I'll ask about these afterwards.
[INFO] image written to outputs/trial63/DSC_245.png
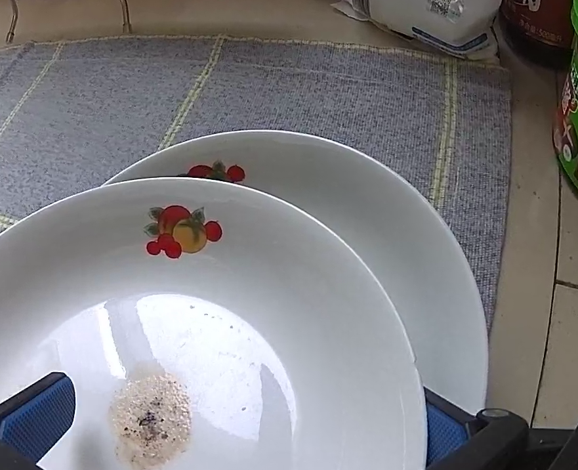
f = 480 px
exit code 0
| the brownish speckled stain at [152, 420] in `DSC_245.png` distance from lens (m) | 0.137 |
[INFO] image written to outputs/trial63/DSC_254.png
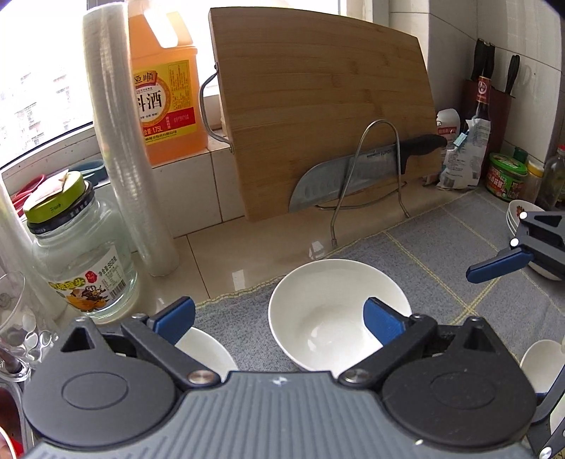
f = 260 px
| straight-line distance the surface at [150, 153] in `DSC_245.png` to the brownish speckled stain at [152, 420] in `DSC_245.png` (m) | 0.167 |
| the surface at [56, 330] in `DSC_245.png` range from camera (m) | 0.152 |
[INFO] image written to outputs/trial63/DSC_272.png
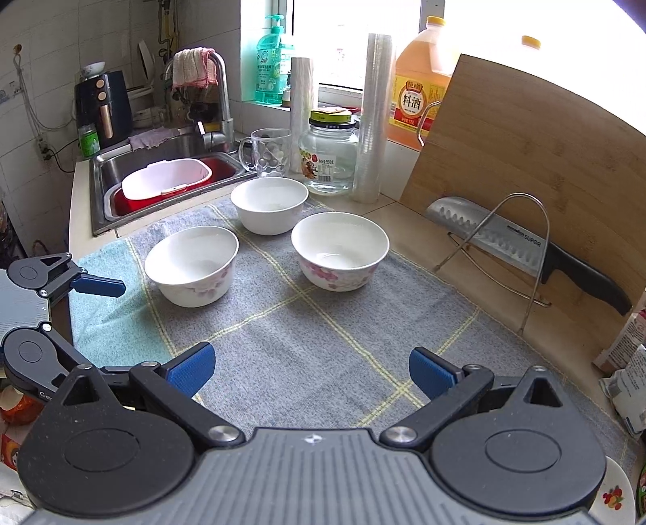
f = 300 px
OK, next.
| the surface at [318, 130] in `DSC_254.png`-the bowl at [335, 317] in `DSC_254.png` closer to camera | bowl at [335, 317] in `DSC_254.png` |
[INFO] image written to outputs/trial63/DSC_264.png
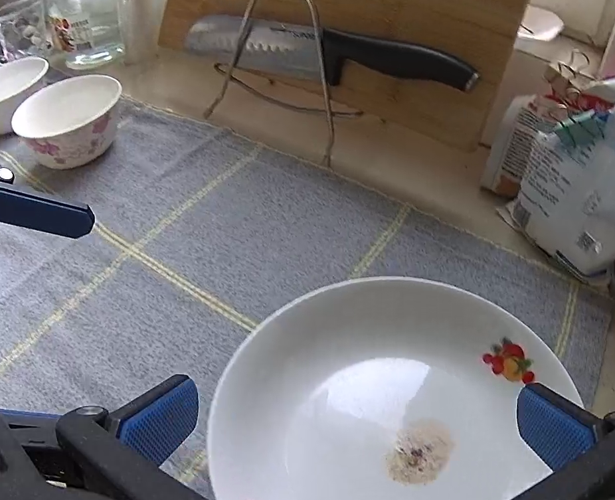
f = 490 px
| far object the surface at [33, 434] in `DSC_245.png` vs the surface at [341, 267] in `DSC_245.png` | surface at [341, 267] in `DSC_245.png` |
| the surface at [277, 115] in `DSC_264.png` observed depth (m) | 0.491 |
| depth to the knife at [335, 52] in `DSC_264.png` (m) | 0.378 |
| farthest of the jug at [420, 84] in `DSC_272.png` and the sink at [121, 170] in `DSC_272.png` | sink |
